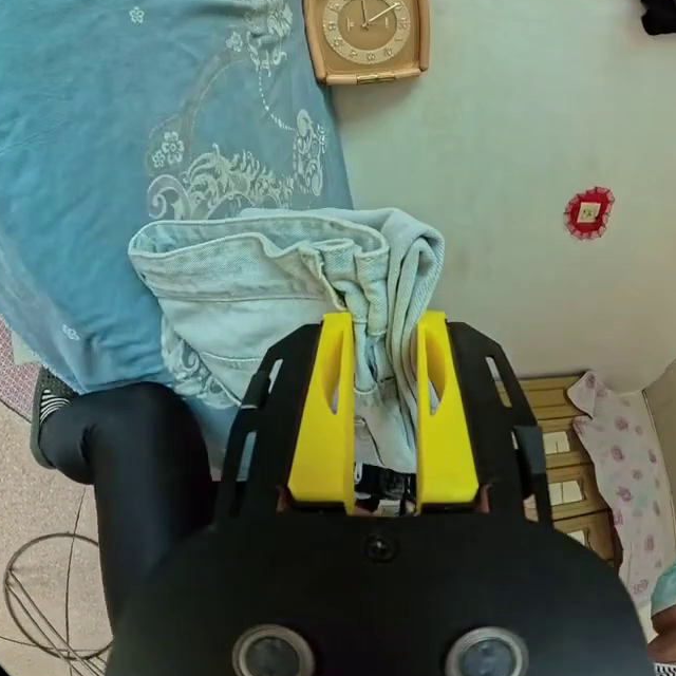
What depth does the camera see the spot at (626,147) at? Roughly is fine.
about 3 feet

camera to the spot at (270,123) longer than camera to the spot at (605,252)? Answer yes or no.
no

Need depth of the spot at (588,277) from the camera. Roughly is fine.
about 5 feet

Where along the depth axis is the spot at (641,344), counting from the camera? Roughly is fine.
about 6 feet

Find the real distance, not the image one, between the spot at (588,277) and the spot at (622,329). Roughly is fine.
about 3 feet

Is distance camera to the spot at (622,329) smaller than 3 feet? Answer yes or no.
no

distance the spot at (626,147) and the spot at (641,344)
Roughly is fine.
about 7 feet

